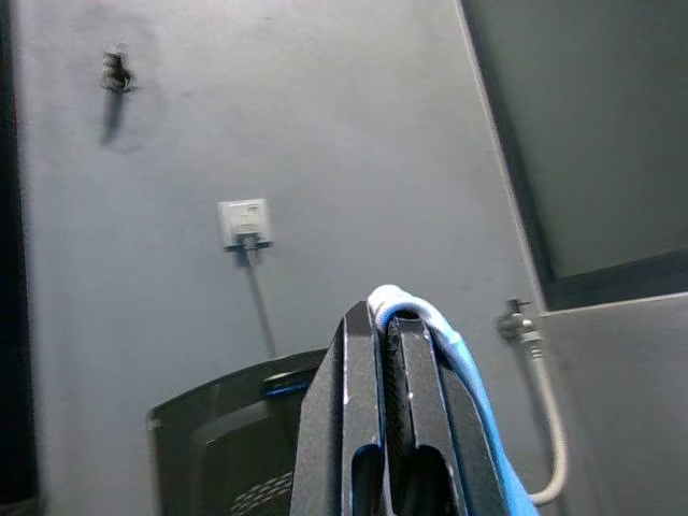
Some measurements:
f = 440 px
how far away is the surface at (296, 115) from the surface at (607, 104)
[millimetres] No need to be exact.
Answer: 605mm.
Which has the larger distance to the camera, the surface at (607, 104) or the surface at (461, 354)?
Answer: The surface at (607, 104).
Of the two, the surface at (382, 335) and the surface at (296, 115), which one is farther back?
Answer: The surface at (296, 115).
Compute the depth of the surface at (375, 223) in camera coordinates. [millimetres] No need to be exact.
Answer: 877mm.
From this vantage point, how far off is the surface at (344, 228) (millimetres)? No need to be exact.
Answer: 856mm.
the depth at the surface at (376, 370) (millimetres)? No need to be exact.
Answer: 80mm.
